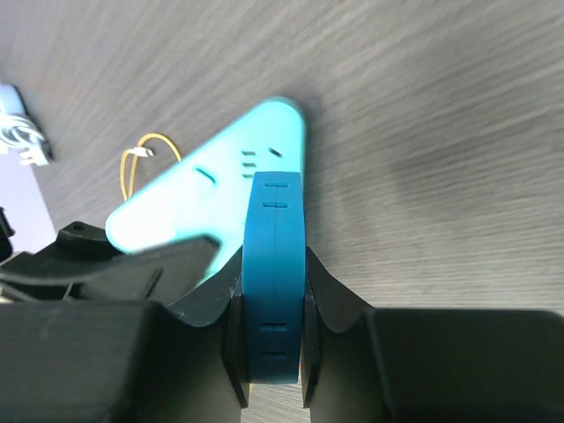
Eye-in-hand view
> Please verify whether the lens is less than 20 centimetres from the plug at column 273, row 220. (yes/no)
yes
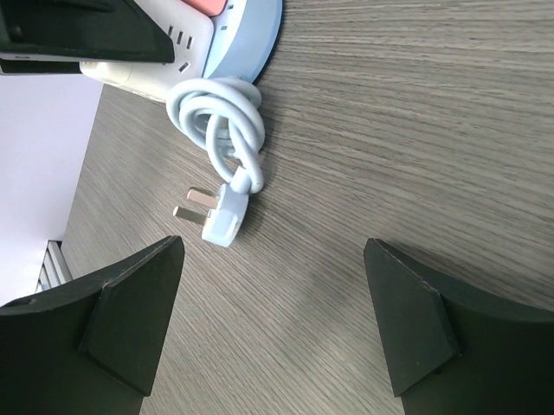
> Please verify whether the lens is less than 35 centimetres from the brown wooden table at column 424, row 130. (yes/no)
yes
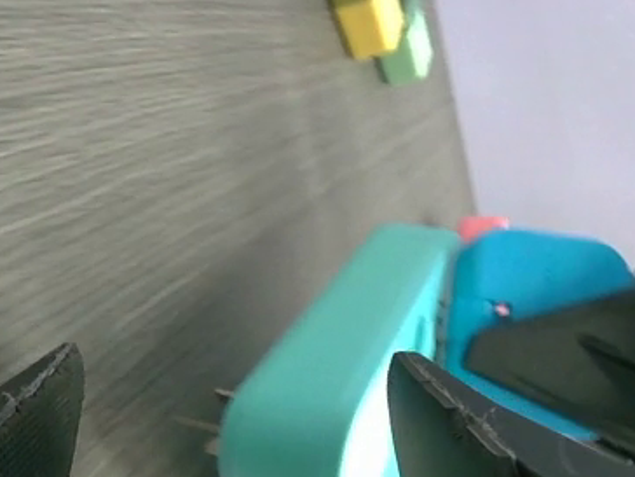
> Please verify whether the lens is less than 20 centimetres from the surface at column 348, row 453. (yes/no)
yes
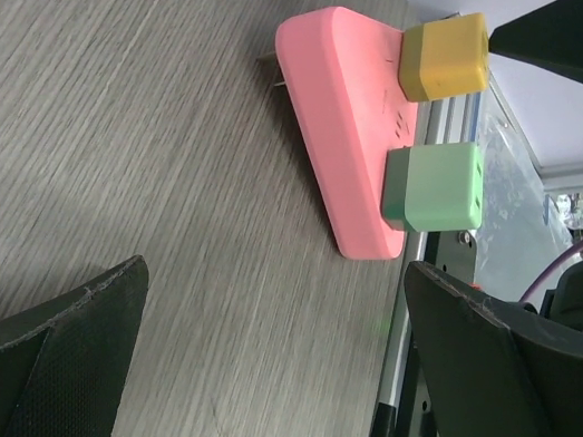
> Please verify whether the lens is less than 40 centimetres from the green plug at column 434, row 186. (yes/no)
yes
